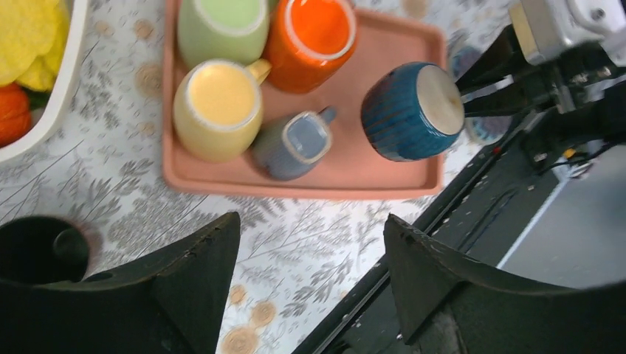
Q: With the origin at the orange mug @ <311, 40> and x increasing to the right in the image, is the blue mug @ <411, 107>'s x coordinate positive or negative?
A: Positive
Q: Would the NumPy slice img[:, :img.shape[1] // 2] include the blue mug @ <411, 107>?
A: No
